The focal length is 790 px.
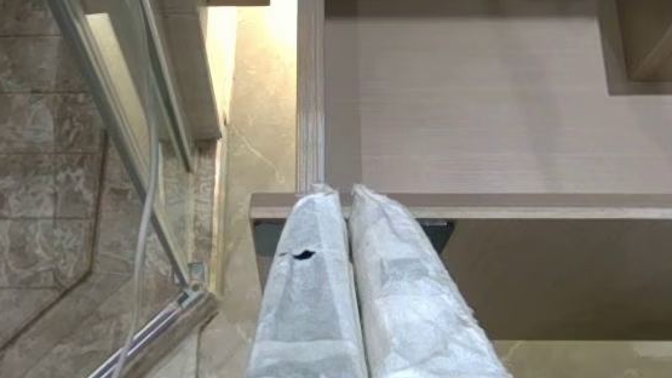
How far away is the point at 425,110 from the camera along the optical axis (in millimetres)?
578

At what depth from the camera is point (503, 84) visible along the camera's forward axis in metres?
0.591

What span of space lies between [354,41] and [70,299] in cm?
35.9

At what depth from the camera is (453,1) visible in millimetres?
617

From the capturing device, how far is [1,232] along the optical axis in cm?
73.3

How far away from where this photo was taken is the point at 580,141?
57.6 centimetres

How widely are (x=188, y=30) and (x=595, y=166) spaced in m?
0.323

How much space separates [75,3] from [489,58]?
0.340m

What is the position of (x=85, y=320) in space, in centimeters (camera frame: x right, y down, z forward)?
(-24.0, 12.4, 70.2)

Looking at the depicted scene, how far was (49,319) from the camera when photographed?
0.699 meters

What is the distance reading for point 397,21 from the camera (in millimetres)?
608

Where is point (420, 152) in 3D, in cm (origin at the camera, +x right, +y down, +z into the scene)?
(5.6, -2.5, 56.5)

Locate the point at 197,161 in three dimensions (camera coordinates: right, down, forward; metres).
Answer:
(-0.144, -0.026, 0.771)

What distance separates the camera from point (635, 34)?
58.8 centimetres

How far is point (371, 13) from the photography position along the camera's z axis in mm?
608

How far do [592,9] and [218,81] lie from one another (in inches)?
13.05

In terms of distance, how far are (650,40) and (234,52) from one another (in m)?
0.452
